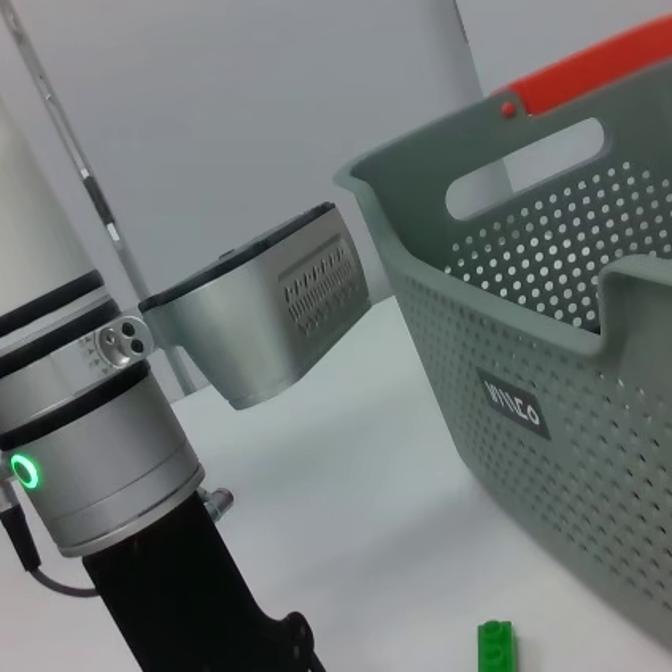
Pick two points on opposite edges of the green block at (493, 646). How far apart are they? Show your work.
True size: about 1.7 cm
Endpoints: (478, 646), (518, 646)
Size in the image = 518 - 478 = 40 px
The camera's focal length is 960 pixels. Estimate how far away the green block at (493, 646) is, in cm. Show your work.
Depth = focal length * true size / size in the image = 960 * 1.7 / 40 = 40.8 cm
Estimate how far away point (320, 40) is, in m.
0.794
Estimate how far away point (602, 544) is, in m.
0.406
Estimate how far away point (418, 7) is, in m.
0.808
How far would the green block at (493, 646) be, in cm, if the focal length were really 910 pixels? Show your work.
Depth = focal length * true size / size in the image = 910 * 1.7 / 40 = 38.7 cm
